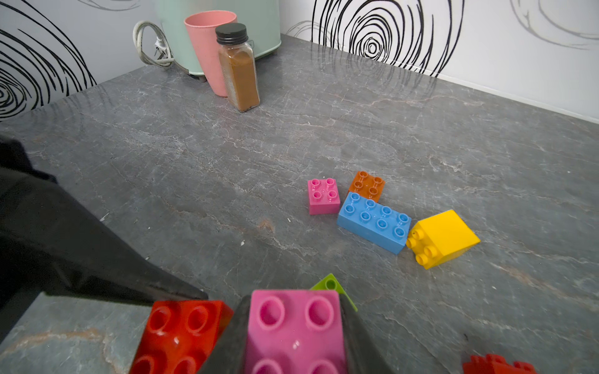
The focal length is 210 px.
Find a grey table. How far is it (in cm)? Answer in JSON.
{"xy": [227, 162], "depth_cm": 28.1}
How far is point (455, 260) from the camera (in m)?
0.198
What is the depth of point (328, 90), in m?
0.388
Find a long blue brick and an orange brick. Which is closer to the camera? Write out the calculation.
Long blue brick: pixel (374, 221), depth ≈ 20.2 cm
Orange brick: pixel (367, 184), depth ≈ 23.0 cm
Comparison: 20.2 < 23.0
Answer: long blue brick
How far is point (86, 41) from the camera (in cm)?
43.4
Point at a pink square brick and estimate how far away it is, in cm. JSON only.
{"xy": [295, 330], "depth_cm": 6.8}
